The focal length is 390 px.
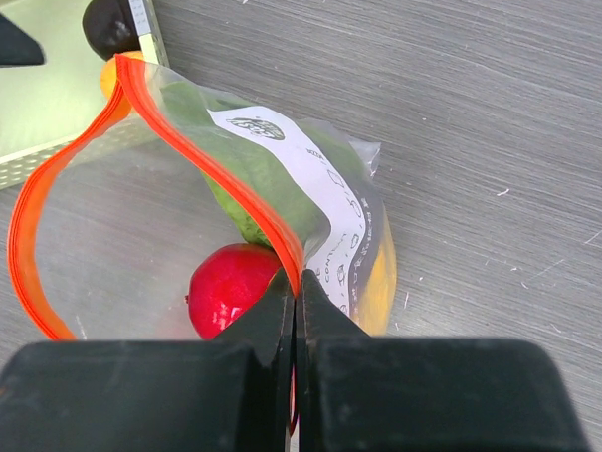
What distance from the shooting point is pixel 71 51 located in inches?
16.01

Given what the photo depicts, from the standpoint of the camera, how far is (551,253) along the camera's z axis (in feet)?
1.191

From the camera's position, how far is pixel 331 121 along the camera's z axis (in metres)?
0.384

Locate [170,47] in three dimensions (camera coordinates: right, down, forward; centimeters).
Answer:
(-13.4, -18.4, 40.1)

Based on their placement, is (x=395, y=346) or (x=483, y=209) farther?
(x=483, y=209)

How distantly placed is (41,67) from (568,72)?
0.529 metres

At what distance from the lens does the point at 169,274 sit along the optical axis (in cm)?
39.4

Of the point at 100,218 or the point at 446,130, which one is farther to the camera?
the point at 100,218

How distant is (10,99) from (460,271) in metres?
0.495

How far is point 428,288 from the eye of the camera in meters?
0.372

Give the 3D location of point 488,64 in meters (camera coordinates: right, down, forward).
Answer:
(0.179, -0.155, 0.373)

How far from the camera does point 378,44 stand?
0.382m

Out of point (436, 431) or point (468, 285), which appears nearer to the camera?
point (436, 431)

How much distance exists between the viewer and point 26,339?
0.406 m

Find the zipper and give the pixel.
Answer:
[48, 189]

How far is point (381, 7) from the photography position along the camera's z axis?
0.383m

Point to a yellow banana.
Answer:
(383,276)

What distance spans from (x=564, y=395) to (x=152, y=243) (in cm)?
40.3

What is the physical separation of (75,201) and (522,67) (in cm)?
46.6
